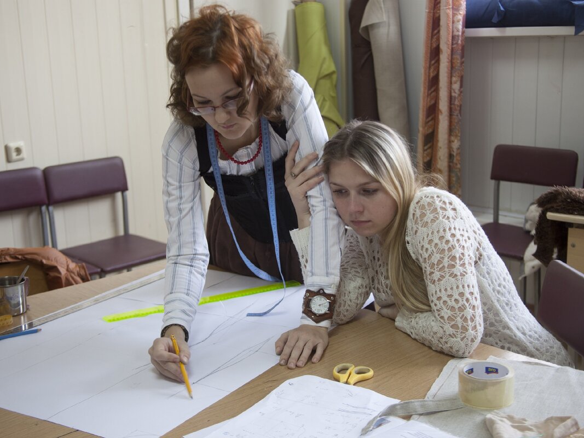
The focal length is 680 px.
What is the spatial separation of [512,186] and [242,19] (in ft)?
8.19

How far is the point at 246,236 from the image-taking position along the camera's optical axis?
200 cm

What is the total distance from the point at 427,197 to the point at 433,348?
330 mm

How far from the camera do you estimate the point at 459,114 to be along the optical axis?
11.5 ft

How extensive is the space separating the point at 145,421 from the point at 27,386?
0.33m

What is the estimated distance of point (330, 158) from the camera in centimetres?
159

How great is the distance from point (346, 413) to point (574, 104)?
106 inches

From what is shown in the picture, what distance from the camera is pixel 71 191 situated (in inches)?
129

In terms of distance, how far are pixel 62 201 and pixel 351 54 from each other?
1.88 metres

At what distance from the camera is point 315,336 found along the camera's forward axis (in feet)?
4.87

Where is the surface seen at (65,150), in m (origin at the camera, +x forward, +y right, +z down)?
(3.36, -1.12, -0.34)

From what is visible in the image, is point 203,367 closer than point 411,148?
Yes

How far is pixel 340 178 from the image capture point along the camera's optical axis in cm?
156

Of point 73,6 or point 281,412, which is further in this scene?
point 73,6

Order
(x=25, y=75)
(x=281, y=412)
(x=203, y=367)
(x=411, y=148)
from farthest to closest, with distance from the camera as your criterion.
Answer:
(x=411, y=148) → (x=25, y=75) → (x=203, y=367) → (x=281, y=412)

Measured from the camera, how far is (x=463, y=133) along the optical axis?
3.81 metres

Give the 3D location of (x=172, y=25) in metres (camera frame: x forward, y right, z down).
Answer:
(3.63, -0.64, -1.04)

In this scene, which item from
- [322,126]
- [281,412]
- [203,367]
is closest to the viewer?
[281,412]

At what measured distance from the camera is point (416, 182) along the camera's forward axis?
164cm

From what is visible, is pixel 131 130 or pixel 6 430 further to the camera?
pixel 131 130

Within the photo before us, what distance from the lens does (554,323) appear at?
1.67 meters

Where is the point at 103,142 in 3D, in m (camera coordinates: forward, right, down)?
(3.50, -0.97, -0.39)

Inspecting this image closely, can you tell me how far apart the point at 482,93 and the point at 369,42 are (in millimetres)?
696
